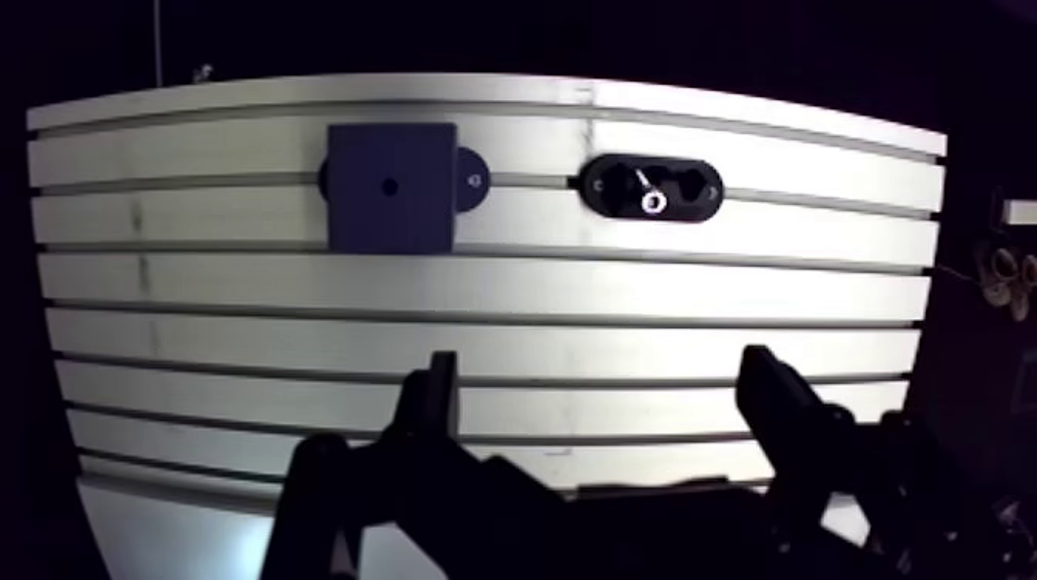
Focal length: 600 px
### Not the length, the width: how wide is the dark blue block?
Approximately 7.4 centimetres.

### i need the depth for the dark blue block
Approximately 33.1 centimetres.

